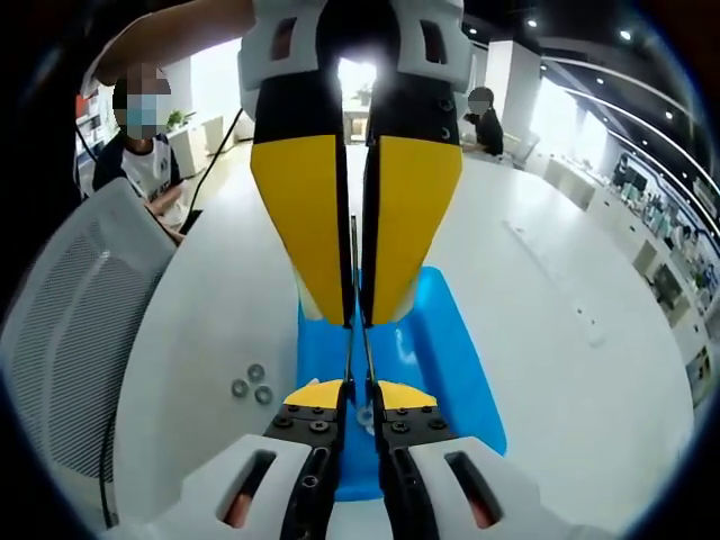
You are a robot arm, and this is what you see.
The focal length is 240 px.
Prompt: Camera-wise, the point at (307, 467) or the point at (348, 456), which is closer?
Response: The point at (307, 467)

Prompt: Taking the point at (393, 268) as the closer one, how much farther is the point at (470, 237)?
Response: Approx. 28.6 cm

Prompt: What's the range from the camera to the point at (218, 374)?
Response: Approx. 16.9 cm

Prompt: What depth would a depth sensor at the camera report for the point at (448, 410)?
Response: Approx. 15.7 cm

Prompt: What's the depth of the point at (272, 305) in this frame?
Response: Approx. 22.9 cm

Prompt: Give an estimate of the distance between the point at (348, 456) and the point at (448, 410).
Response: Approx. 8.4 cm

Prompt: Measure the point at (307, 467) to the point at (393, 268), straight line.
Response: Approx. 5.8 cm

